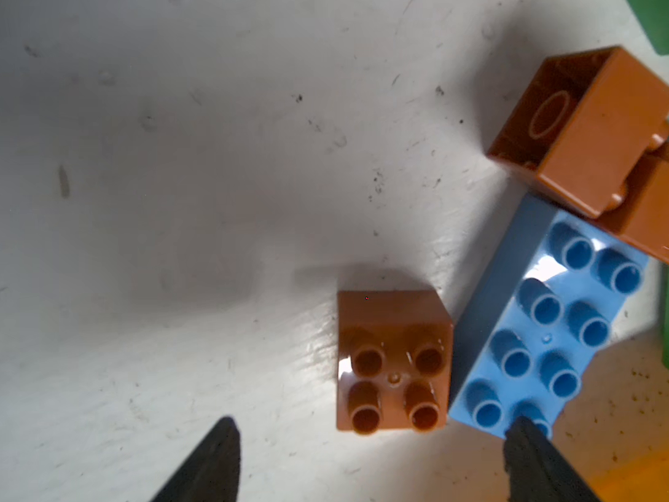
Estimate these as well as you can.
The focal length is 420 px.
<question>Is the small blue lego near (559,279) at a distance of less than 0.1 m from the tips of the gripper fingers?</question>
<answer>yes</answer>
